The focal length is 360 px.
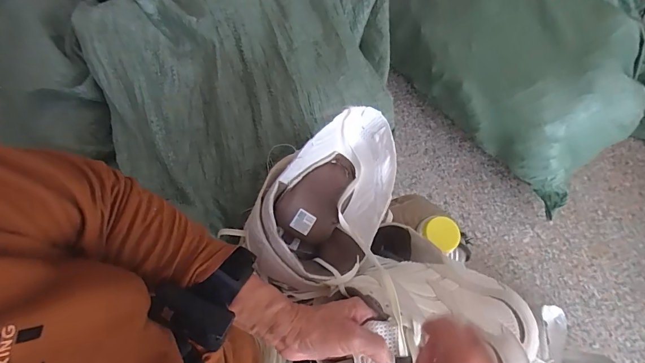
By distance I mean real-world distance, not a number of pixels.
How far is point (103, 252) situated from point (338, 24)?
0.460 meters

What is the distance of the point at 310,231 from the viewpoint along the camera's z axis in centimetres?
46.2

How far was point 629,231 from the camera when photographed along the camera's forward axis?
1.007 metres

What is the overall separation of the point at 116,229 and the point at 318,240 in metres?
0.231

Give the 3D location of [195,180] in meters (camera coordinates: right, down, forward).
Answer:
(-0.178, -0.001, 0.507)

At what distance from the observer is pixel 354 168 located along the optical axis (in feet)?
1.511

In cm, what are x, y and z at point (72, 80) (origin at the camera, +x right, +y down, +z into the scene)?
(-31.9, -12.8, 46.1)

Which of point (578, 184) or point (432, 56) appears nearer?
point (432, 56)

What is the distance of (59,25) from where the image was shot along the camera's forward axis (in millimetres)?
479

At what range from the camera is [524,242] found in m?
0.984

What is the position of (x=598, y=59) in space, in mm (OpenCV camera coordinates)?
(581, -257, 761)

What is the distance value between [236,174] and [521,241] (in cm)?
83.1

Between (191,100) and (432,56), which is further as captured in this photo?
(432,56)

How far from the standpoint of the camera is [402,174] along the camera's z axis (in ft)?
3.351

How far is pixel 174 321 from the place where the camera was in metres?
0.309

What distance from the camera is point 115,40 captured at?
44.8cm

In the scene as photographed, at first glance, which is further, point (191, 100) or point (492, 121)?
point (492, 121)

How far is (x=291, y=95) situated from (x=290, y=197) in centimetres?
15.5

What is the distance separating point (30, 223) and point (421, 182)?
35.86 inches

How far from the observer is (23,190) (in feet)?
0.797

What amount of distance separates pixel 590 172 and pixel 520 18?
1.741 feet

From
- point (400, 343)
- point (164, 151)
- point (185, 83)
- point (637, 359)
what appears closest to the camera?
point (400, 343)

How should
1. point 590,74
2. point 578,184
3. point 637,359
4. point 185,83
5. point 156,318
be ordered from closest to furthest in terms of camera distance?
point 156,318 < point 185,83 < point 590,74 < point 637,359 < point 578,184
